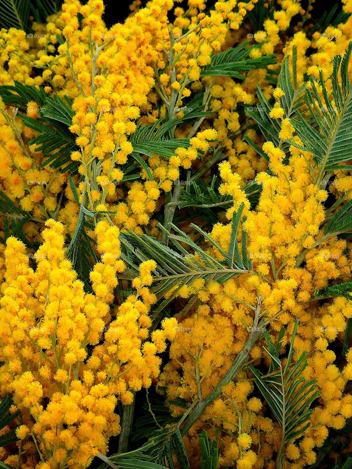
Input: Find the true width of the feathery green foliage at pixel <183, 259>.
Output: 4.1 cm
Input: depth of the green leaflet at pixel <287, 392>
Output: 42.9 cm
